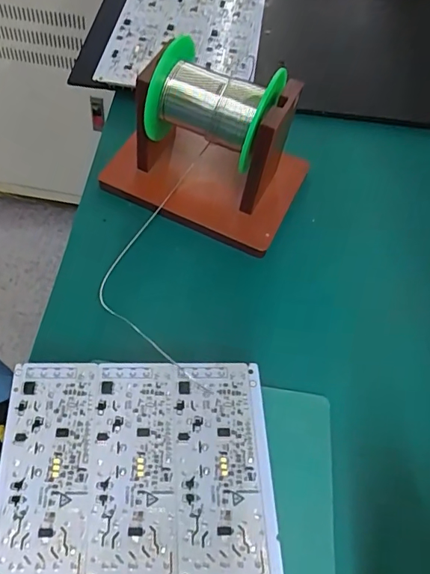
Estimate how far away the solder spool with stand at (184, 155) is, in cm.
33.3
